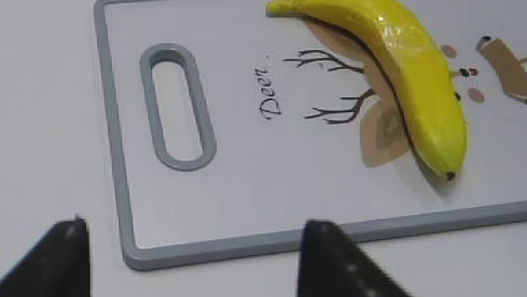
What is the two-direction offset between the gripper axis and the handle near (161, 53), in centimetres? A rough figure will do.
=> The alignment correction needed for the handle near (161, 53) in the tool frame is 2cm left and 7cm down.
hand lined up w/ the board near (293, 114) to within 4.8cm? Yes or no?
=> No.
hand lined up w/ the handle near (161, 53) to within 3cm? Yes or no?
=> No.
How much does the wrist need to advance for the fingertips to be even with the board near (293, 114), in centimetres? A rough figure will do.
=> The approach-axis offset between the TCP and the board near (293, 114) is 31cm.
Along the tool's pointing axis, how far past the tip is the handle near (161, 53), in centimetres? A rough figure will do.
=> Along the tool axis, the handle near (161, 53) sits beyond the tool tip by 36cm.
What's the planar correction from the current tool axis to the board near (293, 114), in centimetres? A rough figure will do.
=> Aligning the claw with the board near (293, 114) in the end effector's frame takes 7cm right and 9cm down.
